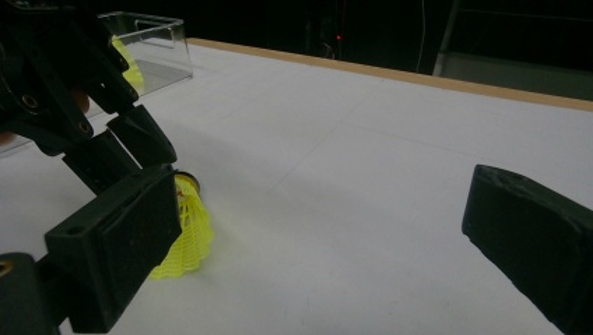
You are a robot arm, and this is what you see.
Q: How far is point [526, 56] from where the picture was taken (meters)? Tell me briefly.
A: Seen from the camera, point [526, 56] lies at a depth of 1.271 m.
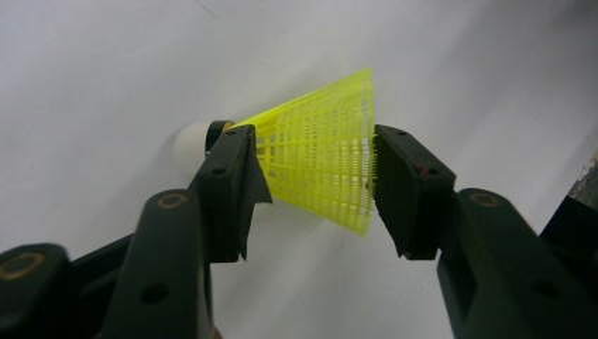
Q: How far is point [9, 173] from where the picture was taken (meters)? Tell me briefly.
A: Seen from the camera, point [9, 173] lies at a depth of 0.127 m.
